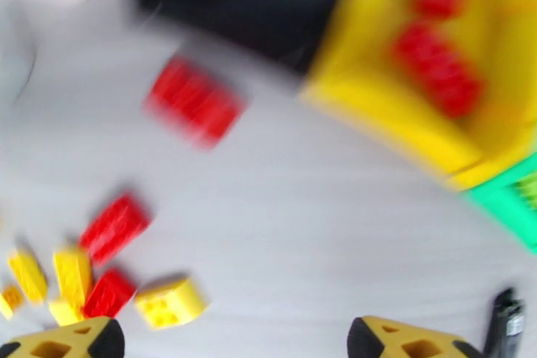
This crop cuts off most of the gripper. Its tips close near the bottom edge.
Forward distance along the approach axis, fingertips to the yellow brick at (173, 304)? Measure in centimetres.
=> About 10.5 centimetres
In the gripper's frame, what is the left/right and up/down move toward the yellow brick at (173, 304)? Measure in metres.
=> Left 0.057 metres, down 0.108 metres
